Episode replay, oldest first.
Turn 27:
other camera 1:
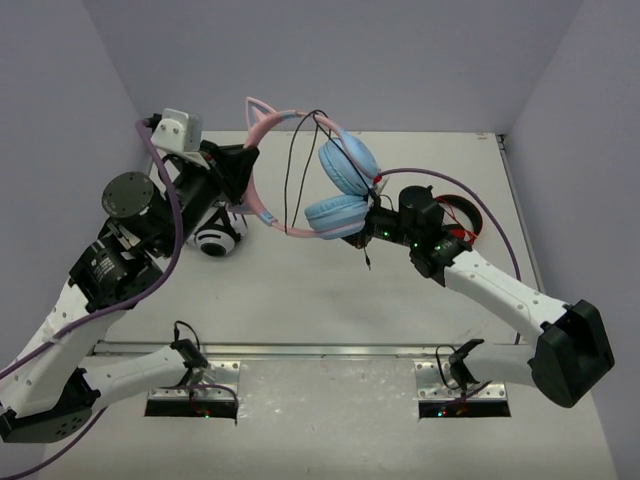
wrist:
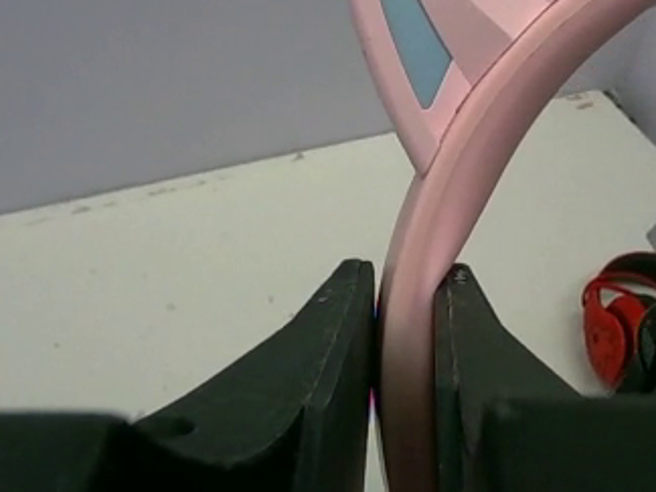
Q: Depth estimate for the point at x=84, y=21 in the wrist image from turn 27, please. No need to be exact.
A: 69 cm
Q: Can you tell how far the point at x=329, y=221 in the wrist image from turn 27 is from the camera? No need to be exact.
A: 84 cm
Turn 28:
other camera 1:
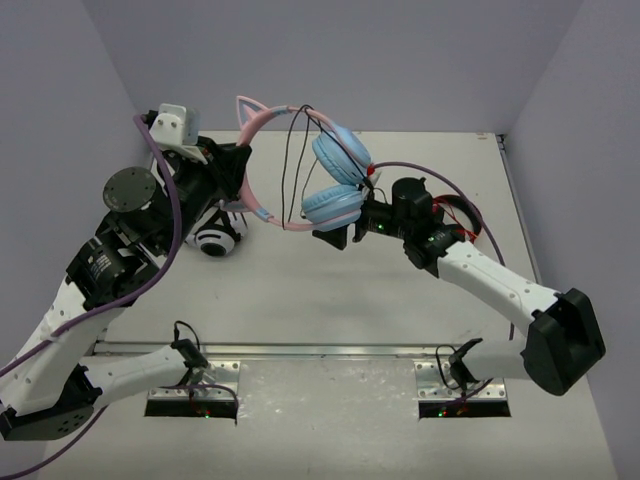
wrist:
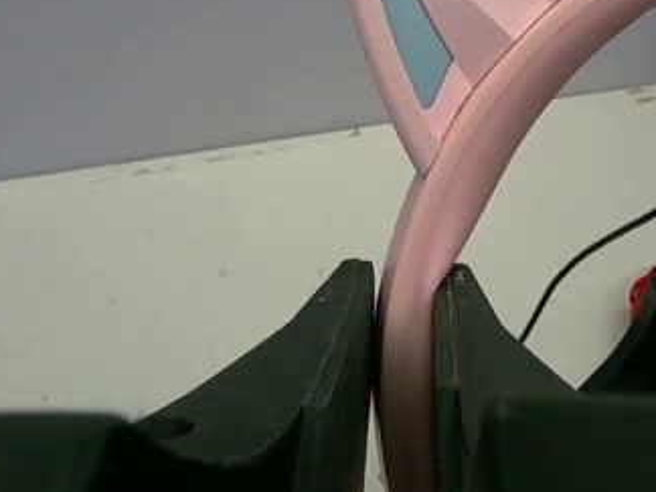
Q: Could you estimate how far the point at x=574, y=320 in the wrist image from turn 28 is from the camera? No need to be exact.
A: 75 cm
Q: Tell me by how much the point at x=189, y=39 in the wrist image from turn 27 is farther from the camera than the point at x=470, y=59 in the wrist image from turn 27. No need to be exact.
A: 62 cm
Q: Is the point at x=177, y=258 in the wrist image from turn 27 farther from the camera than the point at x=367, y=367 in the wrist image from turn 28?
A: yes
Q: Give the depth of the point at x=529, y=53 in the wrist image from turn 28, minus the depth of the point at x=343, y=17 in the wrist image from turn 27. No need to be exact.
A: -67 cm
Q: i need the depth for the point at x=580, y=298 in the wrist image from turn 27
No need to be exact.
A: 80 cm
